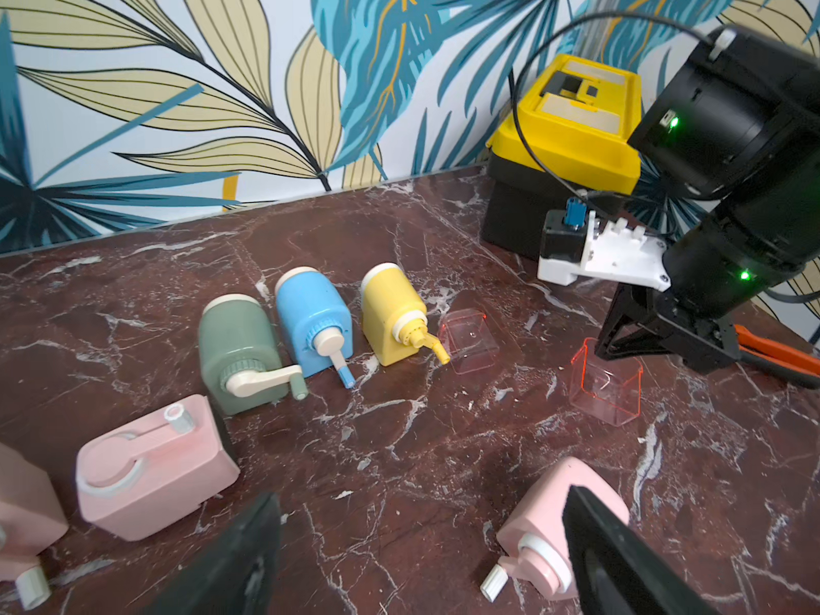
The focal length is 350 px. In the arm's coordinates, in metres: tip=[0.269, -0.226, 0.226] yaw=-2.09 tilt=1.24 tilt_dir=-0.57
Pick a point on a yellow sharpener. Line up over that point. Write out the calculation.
Yellow sharpener: pixel (394, 310)
Going straight down, the gripper lands at: (375, 599)
Offset right in the image ≈ -0.006 m (measured in the arm's xy plane; from this camera angle, the point appears right of the landing spot)
Offset up in the image ≈ 0.189 m
Image right, in the arm's axes = (cos(yaw), sin(yaw)) = (cos(-2.09), sin(-2.09)) = (-0.496, -0.868)
Image up, in the arm's axes = (-sin(yaw), cos(yaw)) = (0.868, -0.496)
Move = offset right × image right + offset up × image up = -0.006 × (-0.496, -0.868) + 0.189 × (0.868, -0.496) = (0.167, -0.089) m
Goal = tip + move = (0.269, -0.226) + (0.167, -0.089) = (0.436, -0.315) m
Distance to move = √(0.167² + (-0.089)²) = 0.189 m
Lined up before the move (within 0.02 m)? 0.189 ≥ 0.02, so no
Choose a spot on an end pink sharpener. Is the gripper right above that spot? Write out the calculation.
End pink sharpener: pixel (152, 468)
Going straight down, the gripper lands at: (375, 599)
Offset right in the image ≈ -0.155 m
Offset up in the image ≈ 0.054 m
Image right, in the arm's axes = (cos(yaw), sin(yaw)) = (cos(-2.09), sin(-2.09)) = (-0.496, -0.868)
Image up, in the arm's axes = (-sin(yaw), cos(yaw)) = (0.868, -0.496)
Move = offset right × image right + offset up × image up = -0.155 × (-0.496, -0.868) + 0.054 × (0.868, -0.496) = (0.124, 0.108) m
Goal = tip + move = (0.269, -0.226) + (0.124, 0.108) = (0.393, -0.118) m
Distance to move = √(0.124² + 0.108²) = 0.164 m
Lined up (within 0.02 m)? 0.164 ≥ 0.02, so no
